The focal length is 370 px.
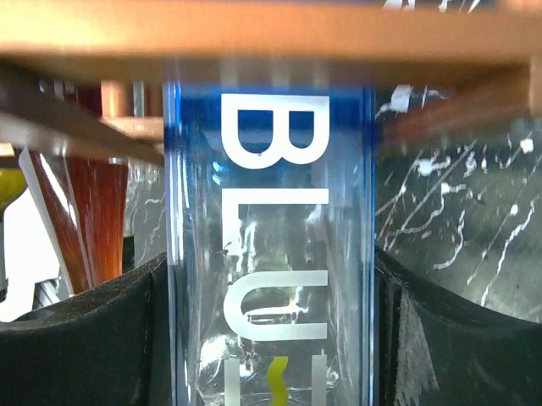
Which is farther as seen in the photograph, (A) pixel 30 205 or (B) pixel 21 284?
(B) pixel 21 284

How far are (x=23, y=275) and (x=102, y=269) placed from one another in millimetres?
498

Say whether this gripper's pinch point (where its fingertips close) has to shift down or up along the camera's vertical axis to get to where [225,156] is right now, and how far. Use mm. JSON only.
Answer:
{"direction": "up", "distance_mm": 32}

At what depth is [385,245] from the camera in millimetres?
249

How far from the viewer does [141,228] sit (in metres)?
0.440

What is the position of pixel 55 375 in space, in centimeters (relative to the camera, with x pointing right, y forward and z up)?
(-3.4, 6.0, -2.7)

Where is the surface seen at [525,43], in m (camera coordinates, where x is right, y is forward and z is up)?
(0.042, 0.057, 0.026)

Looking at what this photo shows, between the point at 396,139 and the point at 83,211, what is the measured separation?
0.614ft

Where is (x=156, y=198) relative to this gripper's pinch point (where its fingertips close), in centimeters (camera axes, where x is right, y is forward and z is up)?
(-12.9, 26.9, 2.4)

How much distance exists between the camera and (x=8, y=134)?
0.077m

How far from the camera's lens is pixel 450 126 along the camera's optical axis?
81mm

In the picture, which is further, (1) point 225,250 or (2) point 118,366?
(1) point 225,250

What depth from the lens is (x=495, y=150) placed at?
0.665 ft

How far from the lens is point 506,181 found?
0.200 m

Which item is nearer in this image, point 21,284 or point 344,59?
point 344,59

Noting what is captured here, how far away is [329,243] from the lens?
0.105 metres

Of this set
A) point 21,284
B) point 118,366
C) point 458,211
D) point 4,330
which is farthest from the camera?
point 21,284

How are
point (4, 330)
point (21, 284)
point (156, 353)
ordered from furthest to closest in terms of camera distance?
point (21, 284) > point (156, 353) > point (4, 330)

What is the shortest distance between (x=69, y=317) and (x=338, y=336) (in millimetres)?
67

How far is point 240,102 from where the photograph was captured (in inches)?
4.24

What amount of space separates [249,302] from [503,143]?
0.591ft

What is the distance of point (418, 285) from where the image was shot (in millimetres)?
93

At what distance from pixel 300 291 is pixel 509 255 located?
161mm

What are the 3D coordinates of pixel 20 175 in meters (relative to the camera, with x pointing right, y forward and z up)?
(-0.216, 0.330, 0.024)

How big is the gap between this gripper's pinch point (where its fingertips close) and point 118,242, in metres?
0.131

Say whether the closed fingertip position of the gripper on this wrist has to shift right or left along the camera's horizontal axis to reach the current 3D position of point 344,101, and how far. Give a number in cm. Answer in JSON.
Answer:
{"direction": "right", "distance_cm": 2.0}

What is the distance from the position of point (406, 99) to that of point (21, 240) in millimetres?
606
